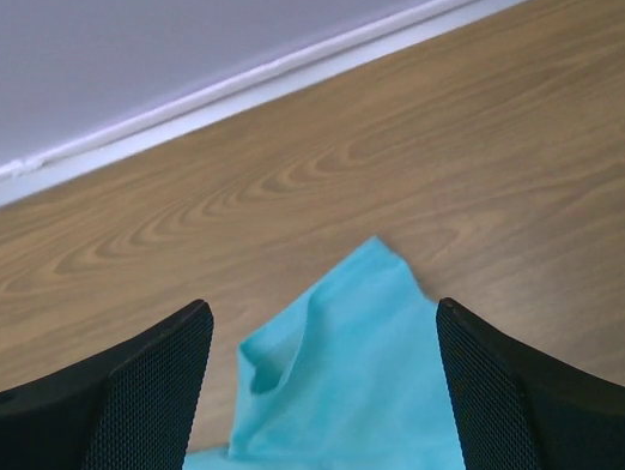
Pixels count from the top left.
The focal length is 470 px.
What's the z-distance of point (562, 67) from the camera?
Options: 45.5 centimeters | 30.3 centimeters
30.3 centimeters
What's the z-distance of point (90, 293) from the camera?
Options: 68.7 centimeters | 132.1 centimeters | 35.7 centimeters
35.7 centimeters
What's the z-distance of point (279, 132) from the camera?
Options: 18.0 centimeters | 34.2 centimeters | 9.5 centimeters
34.2 centimeters
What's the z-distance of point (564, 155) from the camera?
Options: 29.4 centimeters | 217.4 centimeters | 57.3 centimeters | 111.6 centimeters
29.4 centimeters
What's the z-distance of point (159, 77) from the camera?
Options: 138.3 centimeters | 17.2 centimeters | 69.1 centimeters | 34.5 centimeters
34.5 centimeters
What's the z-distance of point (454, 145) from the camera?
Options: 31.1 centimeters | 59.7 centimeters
31.1 centimeters
